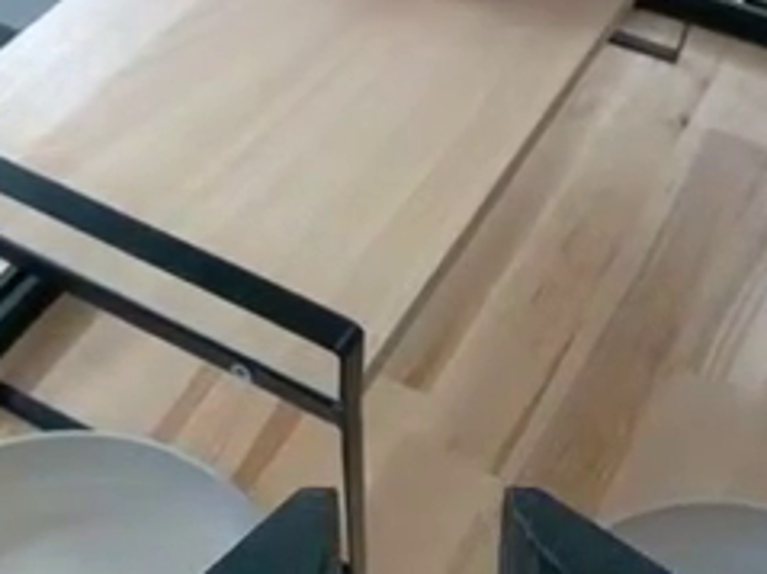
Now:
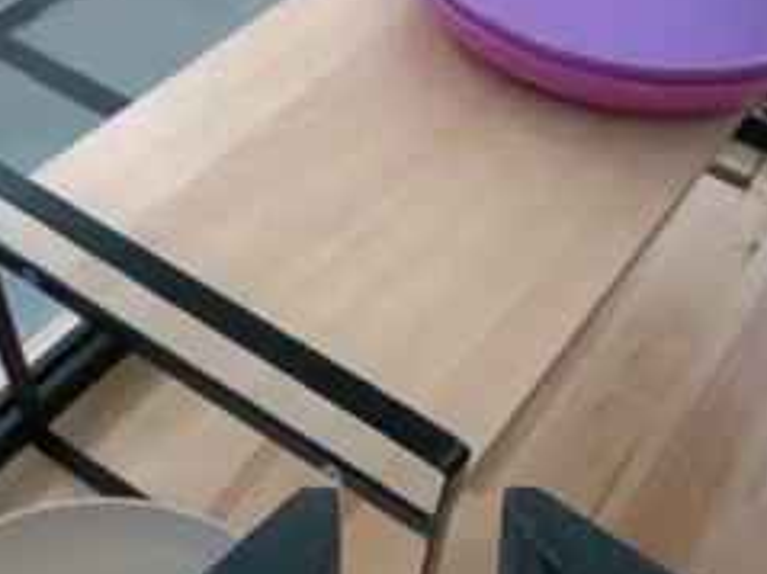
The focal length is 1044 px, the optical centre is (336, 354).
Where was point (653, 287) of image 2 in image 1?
[584, 170]
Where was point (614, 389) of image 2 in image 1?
[551, 275]
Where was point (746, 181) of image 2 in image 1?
[673, 54]
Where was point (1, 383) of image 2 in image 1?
out of view
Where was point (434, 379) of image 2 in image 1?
[339, 268]
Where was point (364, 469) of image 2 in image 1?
[268, 364]
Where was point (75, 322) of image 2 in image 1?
[2, 267]
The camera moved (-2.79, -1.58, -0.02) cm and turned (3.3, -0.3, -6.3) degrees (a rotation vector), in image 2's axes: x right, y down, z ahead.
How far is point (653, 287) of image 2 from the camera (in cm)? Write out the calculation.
Same point in image 1: (584, 170)
Lens distortion: small
Without the rotation = (584, 170) rotated by (-3.3, 0.3, 6.3) degrees = (603, 259)
Shift in x = 603 - 653 = -50 px
Pixels from centre = 603 - 336 = 267 px
Depth = (focal length * move right - pixels from centre * move ahead) / shift = (1044 * (-2.79) - 267 * (-0.02)) / (-50) = (-2912.76 - (-5.34)) / (-50) = -2907.42 / (-50) = 58.1 cm
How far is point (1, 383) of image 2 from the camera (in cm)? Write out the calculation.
Same point in image 1: out of view, so can't triangulate
Estimated depth ≈ 48.5 cm
